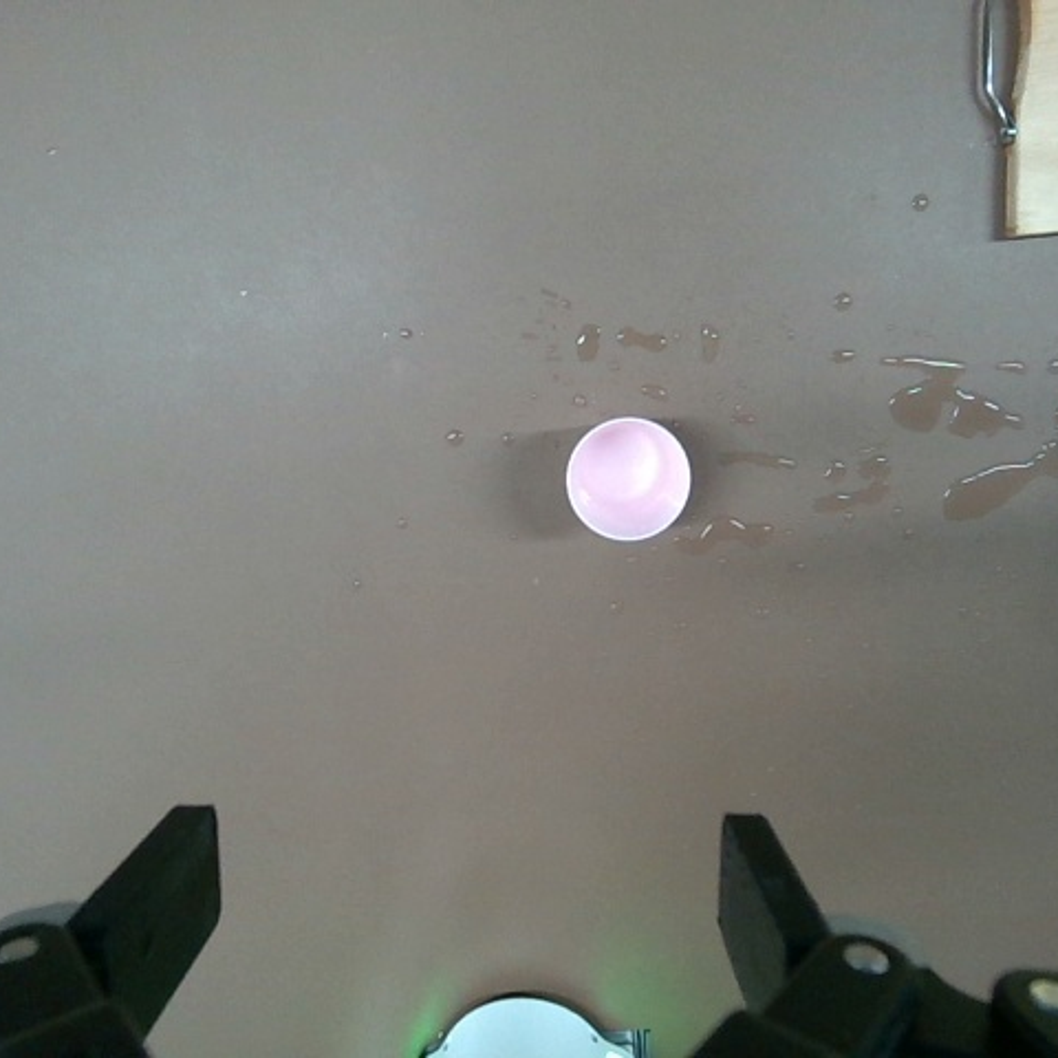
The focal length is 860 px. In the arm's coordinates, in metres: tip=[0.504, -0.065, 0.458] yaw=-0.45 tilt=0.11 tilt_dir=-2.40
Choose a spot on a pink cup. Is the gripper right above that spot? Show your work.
Pink cup: at (629, 472)
Going straight down, the gripper lands at: (536, 502)
Error right in the image ≈ 0.063 m
Error up in the image ≈ 0.026 m
Image right, in the arm's axes = (cos(yaw), sin(yaw)) = (cos(-0.45), sin(-0.45)) = (0.900, -0.435)
Image up, in the arm's axes = (-sin(yaw), cos(yaw)) = (0.435, 0.900)
Move = error right * image right + error up * image up = 0.063 * (0.900, -0.435) + 0.026 * (0.435, 0.900) = (0.068, -0.004) m
Target = tip + move = (0.504, -0.065) + (0.068, -0.004) = (0.572, -0.069) m
Distance to move = sqrt(0.068^2 + (-0.004)^2) = 0.068 m
Lined up (within 0.02 m)? 0.068 >= 0.02, so no
